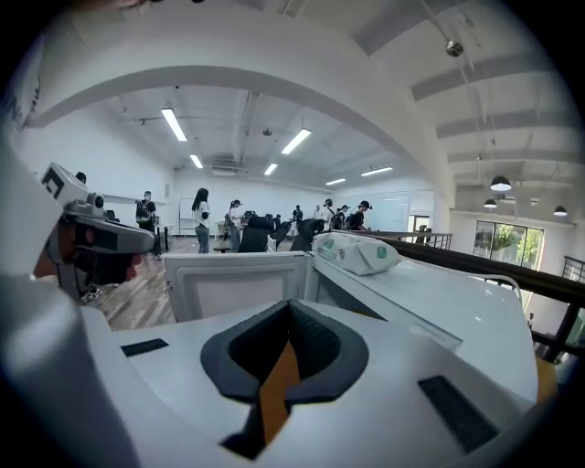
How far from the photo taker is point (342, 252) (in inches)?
9.83

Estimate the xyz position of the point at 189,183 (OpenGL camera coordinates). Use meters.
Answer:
(-4.149, 1.903, -4.821)

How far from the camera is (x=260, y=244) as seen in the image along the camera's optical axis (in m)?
1.959

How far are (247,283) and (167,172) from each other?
21.781 ft

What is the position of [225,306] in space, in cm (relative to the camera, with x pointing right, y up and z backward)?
(-16.0, -19.0, -29.6)

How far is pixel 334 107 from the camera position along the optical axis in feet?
3.315

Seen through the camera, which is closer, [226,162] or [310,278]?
[310,278]

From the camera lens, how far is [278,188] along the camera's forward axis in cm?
572.0

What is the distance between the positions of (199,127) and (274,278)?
4426 mm

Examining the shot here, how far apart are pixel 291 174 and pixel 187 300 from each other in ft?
20.284

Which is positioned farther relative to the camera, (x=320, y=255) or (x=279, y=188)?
(x=279, y=188)

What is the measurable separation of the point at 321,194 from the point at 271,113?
3929mm

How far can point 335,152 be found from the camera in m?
4.262

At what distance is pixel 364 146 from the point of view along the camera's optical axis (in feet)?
11.866

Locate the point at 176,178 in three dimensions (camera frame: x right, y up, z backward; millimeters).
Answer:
(-4761, 2129, -4660)

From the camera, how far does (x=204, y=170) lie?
4981 millimetres

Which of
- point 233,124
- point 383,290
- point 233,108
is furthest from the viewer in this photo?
point 233,124

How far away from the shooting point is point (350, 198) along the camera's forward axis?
5745 millimetres

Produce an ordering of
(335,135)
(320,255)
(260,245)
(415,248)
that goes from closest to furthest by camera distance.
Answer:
(320,255), (415,248), (260,245), (335,135)

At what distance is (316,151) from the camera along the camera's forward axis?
432.0cm

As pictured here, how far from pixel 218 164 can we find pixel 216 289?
238.24 inches

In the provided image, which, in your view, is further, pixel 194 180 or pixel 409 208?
pixel 194 180

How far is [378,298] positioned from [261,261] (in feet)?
0.818
